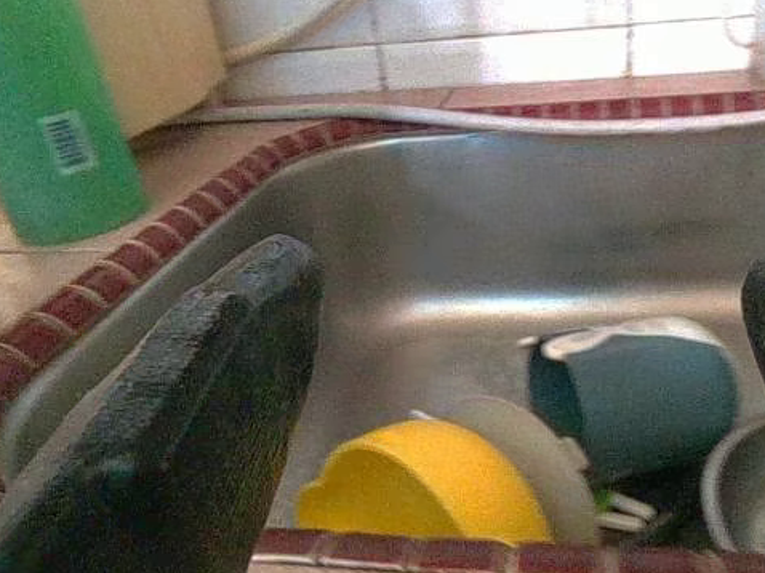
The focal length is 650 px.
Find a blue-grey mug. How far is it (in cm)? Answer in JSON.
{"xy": [639, 392], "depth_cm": 29.5}
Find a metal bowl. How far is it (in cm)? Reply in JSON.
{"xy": [751, 477], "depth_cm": 30.7}
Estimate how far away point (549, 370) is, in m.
0.336
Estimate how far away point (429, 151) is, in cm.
42.6
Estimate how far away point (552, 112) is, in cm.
42.0
